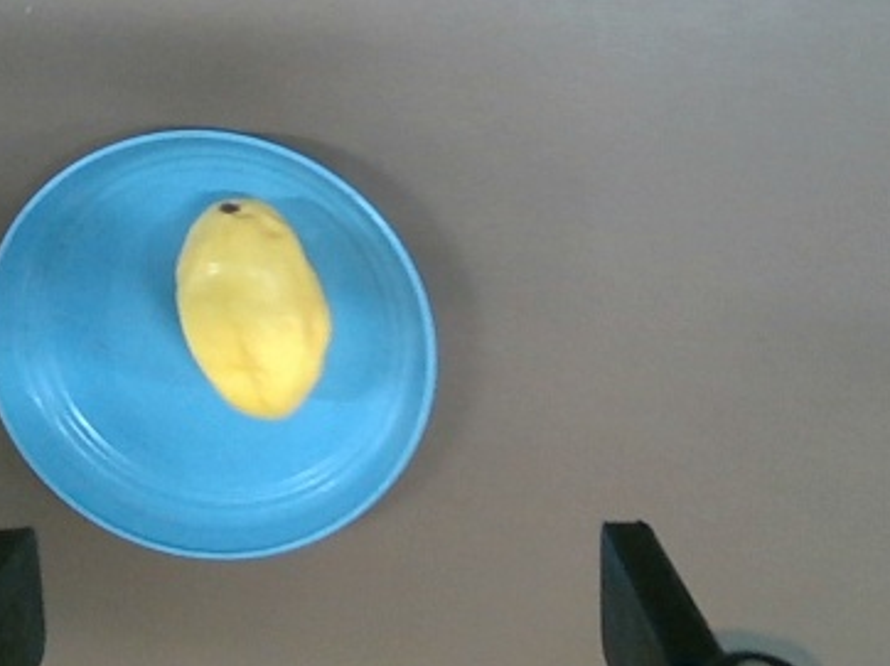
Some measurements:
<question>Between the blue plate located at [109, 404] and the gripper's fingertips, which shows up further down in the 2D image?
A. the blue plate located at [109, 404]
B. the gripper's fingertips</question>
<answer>B. the gripper's fingertips</answer>
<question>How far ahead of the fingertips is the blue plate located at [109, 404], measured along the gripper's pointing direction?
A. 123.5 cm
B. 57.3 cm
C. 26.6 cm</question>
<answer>C. 26.6 cm</answer>
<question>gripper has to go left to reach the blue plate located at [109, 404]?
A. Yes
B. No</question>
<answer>A. Yes</answer>
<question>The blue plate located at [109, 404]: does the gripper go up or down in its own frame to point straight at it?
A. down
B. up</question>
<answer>A. down</answer>
